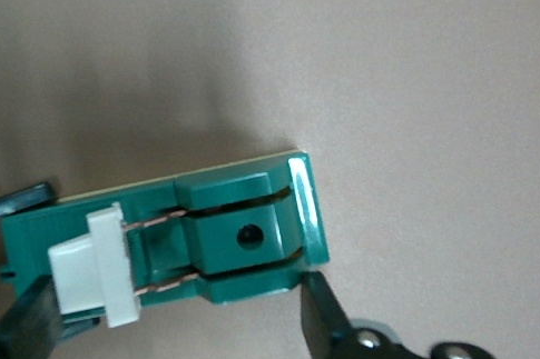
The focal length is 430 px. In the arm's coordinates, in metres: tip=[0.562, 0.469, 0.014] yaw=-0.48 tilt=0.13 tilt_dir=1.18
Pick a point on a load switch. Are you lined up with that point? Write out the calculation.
Load switch: at (185, 238)
Spot straight below the gripper: (182, 290)
Offset right in the image ~ 0.002 m
Offset up in the image ~ 0.022 m
Image right, in the arm's axes = (cos(yaw), sin(yaw)) = (cos(-0.48), sin(-0.48)) = (0.887, -0.462)
Image up, in the arm's axes = (-sin(yaw), cos(yaw)) = (0.462, 0.887)
Move = offset right * image right + offset up * image up = 0.002 * (0.887, -0.462) + 0.022 * (0.462, 0.887) = (0.012, 0.019) m
Goal = tip + move = (0.562, 0.469) + (0.012, 0.019) = (0.574, 0.488) m
Length of the move = sqrt(0.012**2 + 0.019**2) = 0.022 m
Lined up (within 0.02 m)? 0.022 >= 0.02, so no
